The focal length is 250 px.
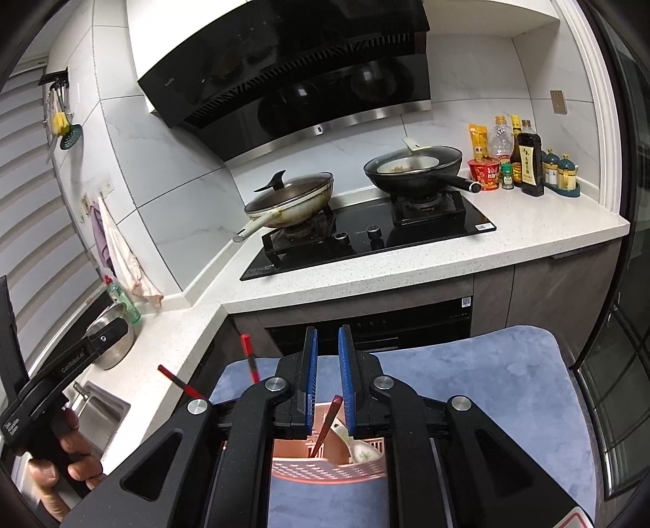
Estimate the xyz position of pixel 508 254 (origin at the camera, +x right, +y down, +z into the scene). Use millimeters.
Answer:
(417, -43, 466)

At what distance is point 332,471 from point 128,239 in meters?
0.83

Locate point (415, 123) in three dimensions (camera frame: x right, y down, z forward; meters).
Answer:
(0.353, -0.596, 0.831)

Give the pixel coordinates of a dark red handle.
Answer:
(326, 423)

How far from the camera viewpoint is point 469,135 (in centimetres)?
80.3

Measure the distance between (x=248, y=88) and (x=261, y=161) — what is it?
39.2cm

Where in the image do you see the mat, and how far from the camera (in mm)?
[487,386], 303 mm

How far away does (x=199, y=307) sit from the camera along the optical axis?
70.0 cm

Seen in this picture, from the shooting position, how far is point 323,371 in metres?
0.45

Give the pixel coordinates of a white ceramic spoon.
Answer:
(357, 449)

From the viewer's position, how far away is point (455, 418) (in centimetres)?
5.8

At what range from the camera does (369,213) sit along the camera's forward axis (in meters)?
0.88

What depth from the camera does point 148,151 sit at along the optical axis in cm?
59.2

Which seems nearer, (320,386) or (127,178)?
(320,386)

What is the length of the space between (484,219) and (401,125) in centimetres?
52.8

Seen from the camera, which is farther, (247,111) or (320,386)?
(247,111)

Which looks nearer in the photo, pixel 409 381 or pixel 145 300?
pixel 409 381

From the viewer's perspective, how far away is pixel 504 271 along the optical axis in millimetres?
507

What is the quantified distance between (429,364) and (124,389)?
0.73 metres

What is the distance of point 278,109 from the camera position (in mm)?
757
